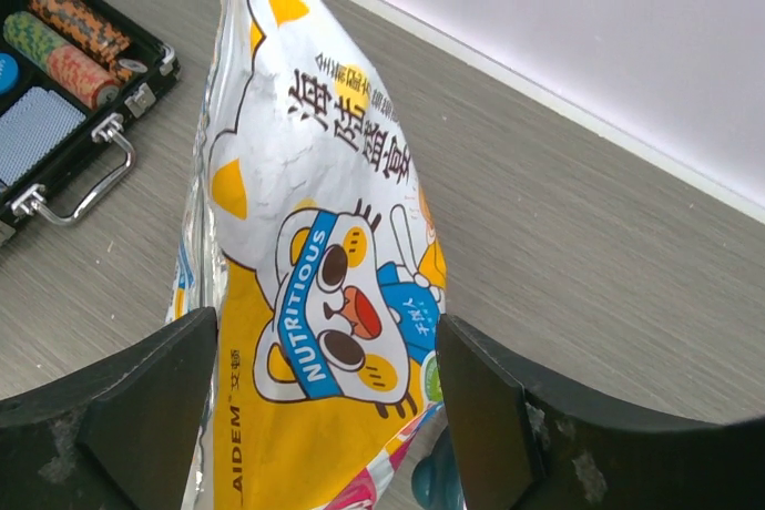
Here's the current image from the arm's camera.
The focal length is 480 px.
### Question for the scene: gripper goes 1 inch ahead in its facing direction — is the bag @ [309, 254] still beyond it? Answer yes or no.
Yes.

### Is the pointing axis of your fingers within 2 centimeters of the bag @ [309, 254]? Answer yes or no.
No.

